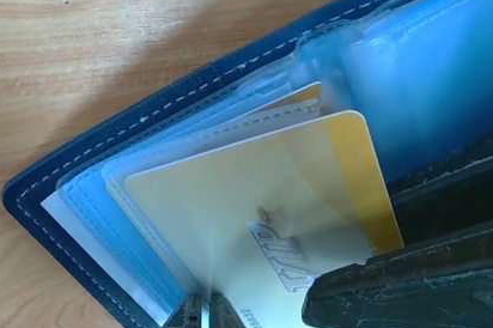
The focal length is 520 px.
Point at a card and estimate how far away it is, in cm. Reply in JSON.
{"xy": [266, 208], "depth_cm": 12.3}
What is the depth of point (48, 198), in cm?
12.0
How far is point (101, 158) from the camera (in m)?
0.119
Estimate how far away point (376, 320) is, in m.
0.109
